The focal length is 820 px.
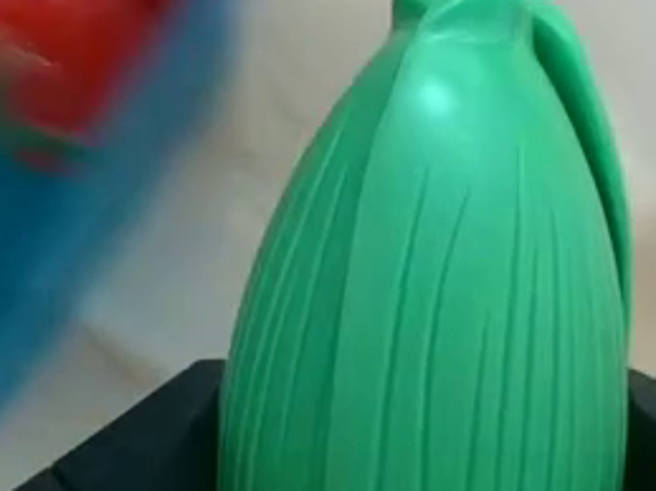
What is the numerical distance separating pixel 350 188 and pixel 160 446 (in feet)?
0.109

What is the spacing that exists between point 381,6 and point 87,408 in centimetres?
10.7

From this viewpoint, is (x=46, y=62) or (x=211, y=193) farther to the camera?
(x=211, y=193)

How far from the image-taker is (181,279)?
0.580 feet

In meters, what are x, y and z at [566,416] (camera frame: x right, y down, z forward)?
(0.026, 0.018, 0.088)

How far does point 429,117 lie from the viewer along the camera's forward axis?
8.9 centimetres

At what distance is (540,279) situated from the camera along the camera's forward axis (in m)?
0.089

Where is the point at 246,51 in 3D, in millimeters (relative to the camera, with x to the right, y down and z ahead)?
(-17, -41, 177)

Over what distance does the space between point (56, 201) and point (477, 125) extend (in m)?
0.112

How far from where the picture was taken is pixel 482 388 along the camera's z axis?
8.6cm

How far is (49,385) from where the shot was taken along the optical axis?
0.585 feet

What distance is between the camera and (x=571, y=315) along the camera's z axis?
0.090 meters

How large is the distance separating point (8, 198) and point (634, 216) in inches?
5.27

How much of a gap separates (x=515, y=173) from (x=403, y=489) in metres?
0.036

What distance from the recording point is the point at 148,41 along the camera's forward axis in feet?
0.429

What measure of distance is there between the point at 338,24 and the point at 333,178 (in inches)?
3.72

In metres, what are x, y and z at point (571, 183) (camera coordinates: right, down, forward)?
(0.028, -0.007, 0.093)

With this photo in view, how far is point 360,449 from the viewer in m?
0.087

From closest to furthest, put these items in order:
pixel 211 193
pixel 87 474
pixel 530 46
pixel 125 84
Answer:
1. pixel 87 474
2. pixel 530 46
3. pixel 125 84
4. pixel 211 193

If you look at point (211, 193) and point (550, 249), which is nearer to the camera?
point (550, 249)

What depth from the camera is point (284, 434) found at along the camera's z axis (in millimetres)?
90

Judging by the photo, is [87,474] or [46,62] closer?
[87,474]

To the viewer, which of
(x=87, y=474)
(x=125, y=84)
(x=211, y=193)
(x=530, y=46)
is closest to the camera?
(x=87, y=474)
